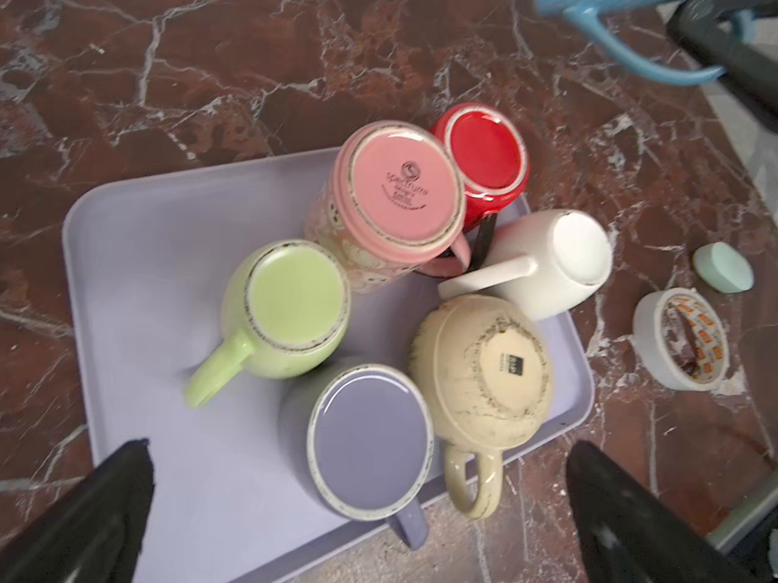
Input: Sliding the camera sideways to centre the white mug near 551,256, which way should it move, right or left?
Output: Right.
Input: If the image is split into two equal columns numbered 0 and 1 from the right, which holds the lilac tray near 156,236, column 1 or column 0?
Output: Column 1.
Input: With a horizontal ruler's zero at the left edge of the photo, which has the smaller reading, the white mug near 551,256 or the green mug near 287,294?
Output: The green mug.
